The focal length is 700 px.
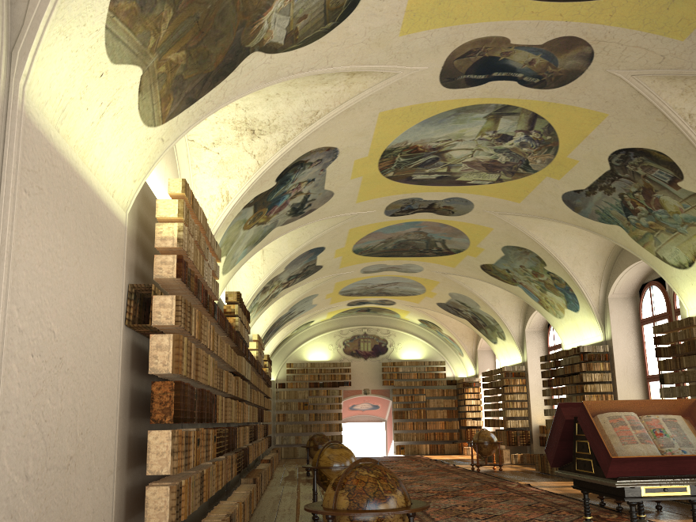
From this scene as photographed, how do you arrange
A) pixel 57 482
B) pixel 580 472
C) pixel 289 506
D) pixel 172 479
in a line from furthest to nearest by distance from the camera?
1. pixel 289 506
2. pixel 172 479
3. pixel 580 472
4. pixel 57 482

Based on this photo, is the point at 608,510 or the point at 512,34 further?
the point at 608,510

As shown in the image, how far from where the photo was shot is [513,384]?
1172 inches

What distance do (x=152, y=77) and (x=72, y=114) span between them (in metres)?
1.35

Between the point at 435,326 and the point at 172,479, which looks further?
the point at 435,326

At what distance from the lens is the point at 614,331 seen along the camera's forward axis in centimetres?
2067

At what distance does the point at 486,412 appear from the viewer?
102ft

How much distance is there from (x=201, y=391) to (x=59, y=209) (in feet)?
15.6

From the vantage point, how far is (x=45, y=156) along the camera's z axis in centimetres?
545

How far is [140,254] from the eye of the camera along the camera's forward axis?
29.8 ft

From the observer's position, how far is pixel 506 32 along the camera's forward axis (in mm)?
10587

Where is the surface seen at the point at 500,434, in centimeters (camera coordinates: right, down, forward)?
(629, 717, 2884)

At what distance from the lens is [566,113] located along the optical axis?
13167 mm

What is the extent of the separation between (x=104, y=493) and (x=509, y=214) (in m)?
14.3

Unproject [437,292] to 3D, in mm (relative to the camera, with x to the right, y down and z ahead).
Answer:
(3843, 1340, 30006)

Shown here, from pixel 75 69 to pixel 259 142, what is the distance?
20.9ft

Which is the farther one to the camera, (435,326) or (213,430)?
(435,326)

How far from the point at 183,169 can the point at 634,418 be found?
8.28 metres

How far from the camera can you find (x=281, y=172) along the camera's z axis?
1305 cm

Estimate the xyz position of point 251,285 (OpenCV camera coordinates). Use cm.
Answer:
(-276, 72, 2014)

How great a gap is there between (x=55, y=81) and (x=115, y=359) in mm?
3173

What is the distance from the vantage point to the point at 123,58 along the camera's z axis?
6.36m

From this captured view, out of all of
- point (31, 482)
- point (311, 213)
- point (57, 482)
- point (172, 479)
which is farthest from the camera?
point (311, 213)
